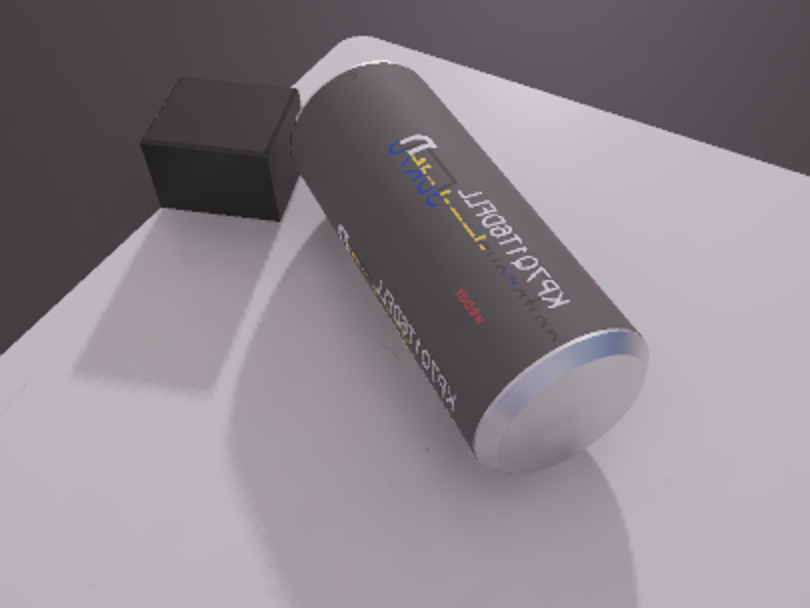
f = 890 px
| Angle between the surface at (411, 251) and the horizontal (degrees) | 44 |
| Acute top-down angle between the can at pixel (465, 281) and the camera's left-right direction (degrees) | 64 |
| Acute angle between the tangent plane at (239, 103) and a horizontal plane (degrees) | 0 |
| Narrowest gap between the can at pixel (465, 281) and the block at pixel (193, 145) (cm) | 0.5 |
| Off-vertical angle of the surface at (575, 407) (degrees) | 0 |
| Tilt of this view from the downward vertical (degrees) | 39 |
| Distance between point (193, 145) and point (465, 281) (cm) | 11.7 |
